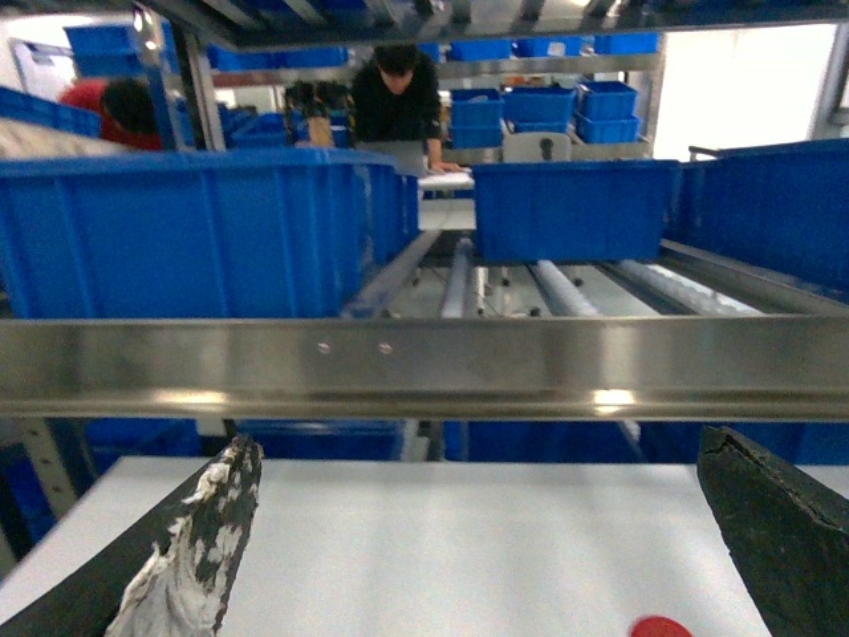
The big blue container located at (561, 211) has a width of 16 centimeters.
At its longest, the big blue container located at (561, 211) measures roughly 32 centimeters.
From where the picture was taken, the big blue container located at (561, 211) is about 91 centimeters away.
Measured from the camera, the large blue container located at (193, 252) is 48 centimeters away.
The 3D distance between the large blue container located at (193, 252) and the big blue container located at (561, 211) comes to 62 centimeters.
